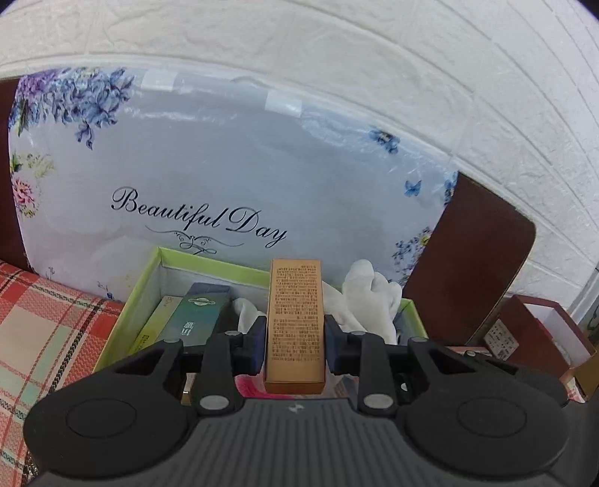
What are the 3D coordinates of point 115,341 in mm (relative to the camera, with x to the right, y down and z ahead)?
(-126, 61, 158)

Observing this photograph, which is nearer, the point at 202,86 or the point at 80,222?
the point at 202,86

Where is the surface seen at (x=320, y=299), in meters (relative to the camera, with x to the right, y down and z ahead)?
(0.013, 0.024, 0.145)

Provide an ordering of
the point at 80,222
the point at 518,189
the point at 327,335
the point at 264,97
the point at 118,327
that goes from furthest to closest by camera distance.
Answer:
the point at 518,189 > the point at 80,222 > the point at 264,97 > the point at 118,327 > the point at 327,335

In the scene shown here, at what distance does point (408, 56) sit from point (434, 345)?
0.249 m

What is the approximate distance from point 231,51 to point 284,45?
0.046m

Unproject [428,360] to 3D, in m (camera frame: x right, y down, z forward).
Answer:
(0.043, 0.035, 0.078)

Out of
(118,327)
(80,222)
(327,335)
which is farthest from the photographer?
(80,222)

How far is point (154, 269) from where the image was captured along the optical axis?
23.4 centimetres

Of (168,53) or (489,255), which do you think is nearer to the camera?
(168,53)

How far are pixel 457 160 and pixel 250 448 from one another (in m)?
0.316

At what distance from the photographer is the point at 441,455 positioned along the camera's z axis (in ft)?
0.125

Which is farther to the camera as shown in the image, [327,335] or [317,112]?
[317,112]

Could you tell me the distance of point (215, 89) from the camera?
18.6 centimetres

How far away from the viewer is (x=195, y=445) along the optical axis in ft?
0.144

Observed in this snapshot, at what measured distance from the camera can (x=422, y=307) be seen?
0.337 meters

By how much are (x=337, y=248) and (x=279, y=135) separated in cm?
12.3

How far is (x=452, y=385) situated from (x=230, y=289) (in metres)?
0.236

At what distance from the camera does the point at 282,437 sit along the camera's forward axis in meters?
0.049

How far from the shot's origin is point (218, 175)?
22.2 cm

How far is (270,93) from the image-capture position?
0.196 metres

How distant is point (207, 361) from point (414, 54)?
28.6cm

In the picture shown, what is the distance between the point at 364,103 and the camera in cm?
22.2
